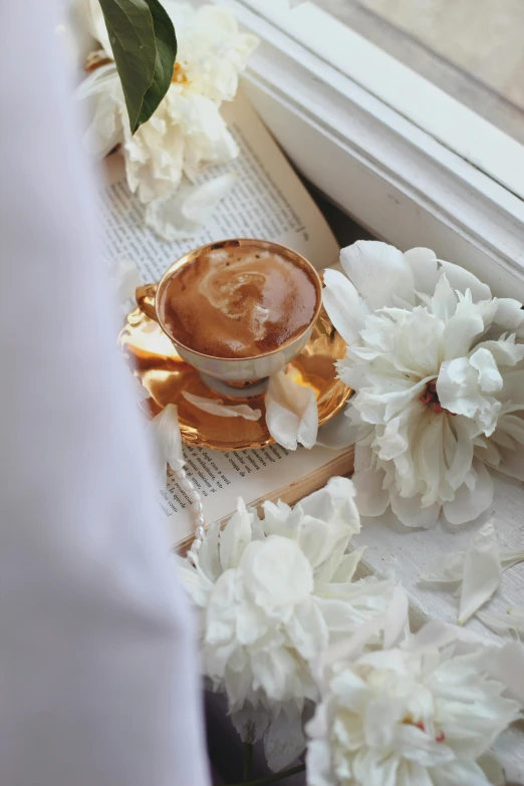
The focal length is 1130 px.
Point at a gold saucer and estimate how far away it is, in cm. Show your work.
Pixel: (187, 378)
Endpoints: (139, 376), (349, 390)
Span in pixels = √((349 − 139)² + (390 − 376)²) = 210 px
Real span ≈ 11.5 cm
Depth = focal length × real span ÷ span in pixels = 1130 × 11.5 ÷ 210 = 61.9 cm
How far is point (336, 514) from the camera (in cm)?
50.0
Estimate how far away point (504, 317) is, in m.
0.546
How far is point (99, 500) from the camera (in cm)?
35.1
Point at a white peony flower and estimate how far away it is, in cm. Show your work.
Pixel: (278, 608)
Endpoints: (250, 739), (332, 478)
Span in pixels = √((332 − 250)² + (739 − 478)²) = 274 px
Real span ≈ 11.6 cm
Depth = focal length × real span ÷ span in pixels = 1130 × 11.6 ÷ 274 = 47.8 cm
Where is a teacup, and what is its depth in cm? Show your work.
Pixel: (243, 365)
Endpoints: (139, 287), (297, 353)
Span in pixels = √((297 − 139)² + (353 − 287)²) = 171 px
Real span ≈ 8.7 cm
Depth = focal length × real span ÷ span in pixels = 1130 × 8.7 ÷ 171 = 57.5 cm
